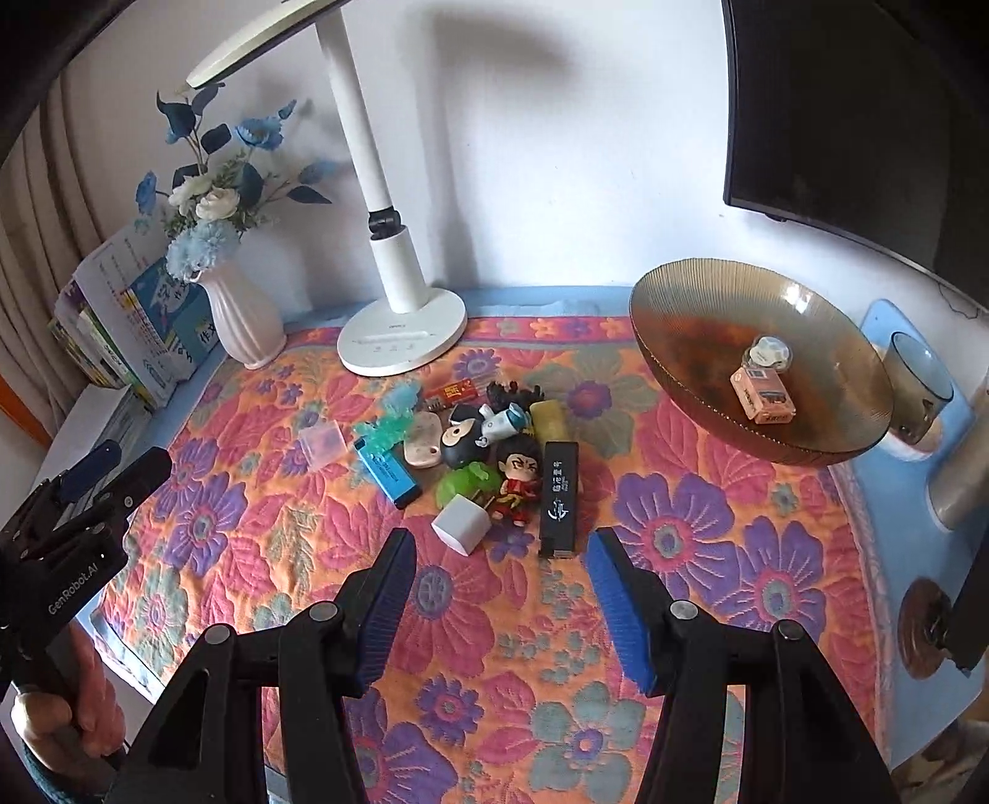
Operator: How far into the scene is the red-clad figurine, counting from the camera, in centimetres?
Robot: Around 26.3 centimeters.
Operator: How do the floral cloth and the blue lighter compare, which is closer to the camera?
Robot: I'd say the floral cloth.
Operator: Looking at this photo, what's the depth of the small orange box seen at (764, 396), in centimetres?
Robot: Roughly 27.6 centimeters from the viewpoint.
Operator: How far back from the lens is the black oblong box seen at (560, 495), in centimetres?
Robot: Close to 25.0 centimeters.
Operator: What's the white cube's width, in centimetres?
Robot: I'd estimate 3.3 centimeters.
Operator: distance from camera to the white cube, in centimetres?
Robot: Estimated at 23.9 centimeters.
